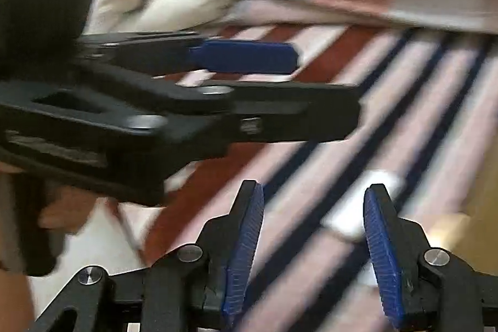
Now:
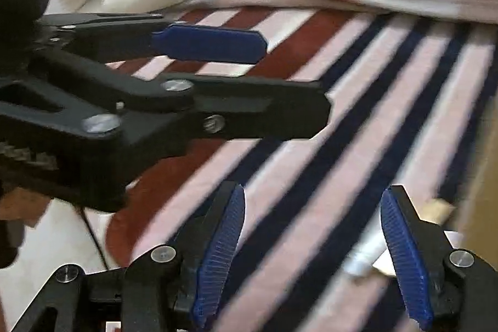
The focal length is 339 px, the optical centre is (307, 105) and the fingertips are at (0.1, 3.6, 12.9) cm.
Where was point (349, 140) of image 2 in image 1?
[372, 155]
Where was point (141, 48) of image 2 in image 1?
[180, 63]
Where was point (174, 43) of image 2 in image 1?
[211, 57]
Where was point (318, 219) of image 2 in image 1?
[339, 231]
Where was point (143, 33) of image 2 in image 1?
[180, 49]
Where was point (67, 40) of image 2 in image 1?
[109, 56]
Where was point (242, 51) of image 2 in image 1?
[276, 63]
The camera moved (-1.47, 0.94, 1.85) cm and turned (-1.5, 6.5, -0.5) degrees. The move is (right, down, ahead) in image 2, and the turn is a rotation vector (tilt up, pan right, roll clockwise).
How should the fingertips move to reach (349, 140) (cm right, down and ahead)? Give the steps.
Same point in image 1: (372, 155)
Lens distortion: too large to triangulate
Depth by eye ≈ 38.4 cm
Right of the camera = (x − centre x) × depth / focal length = (349 − 307) × 38.4 / 339 = 4.8 cm
Down from the camera = (y − centre y) × depth / focal length = (140 − 105) × 38.4 / 339 = 4.0 cm
Offset = (right, down, depth) − fingertips = (4.8, 4.0, 38.4) − (0.1, 3.6, 12.9) = (4.7, 0.4, 25.5) cm
Between the fingers? no
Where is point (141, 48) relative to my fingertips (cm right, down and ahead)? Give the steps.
Same point in image 1: (180, 63)
Lens distortion: too large to triangulate
Depth by eye ≈ 16.3 cm
Right of the camera ≈ -8.8 cm
Down from the camera ≈ -3.1 cm
Offset = (right, down, depth) − fingertips = (-8.8, -3.1, 16.3) − (0.1, 3.6, 12.9) = (-8.9, -6.7, 3.4) cm
Between the fingers? no
